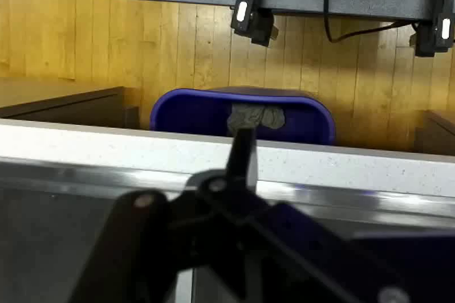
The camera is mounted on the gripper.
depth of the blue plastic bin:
110.5 cm.
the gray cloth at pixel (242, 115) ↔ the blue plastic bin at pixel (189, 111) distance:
24.6 cm.
